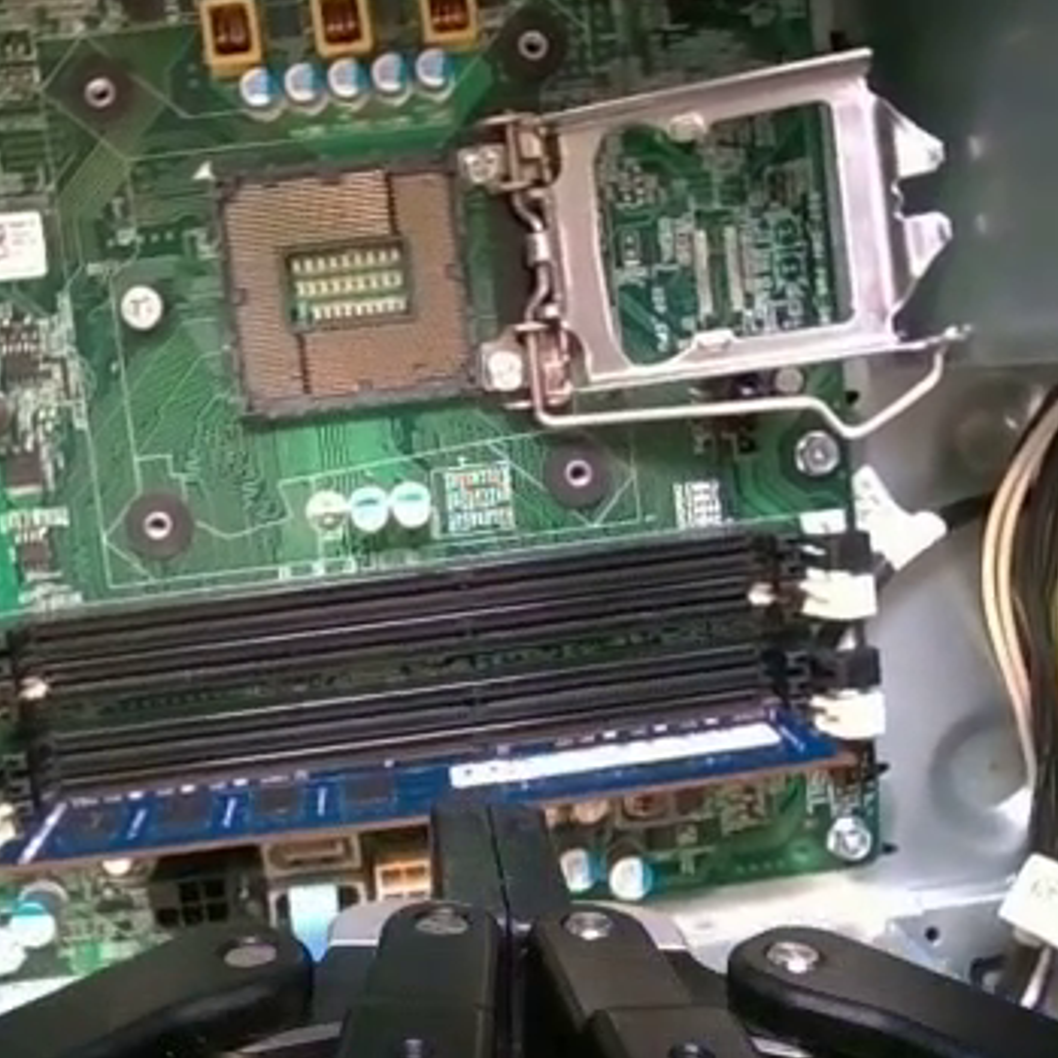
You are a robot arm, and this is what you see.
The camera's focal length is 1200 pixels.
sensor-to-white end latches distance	19.9 centimeters
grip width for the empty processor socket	3.9 centimeters
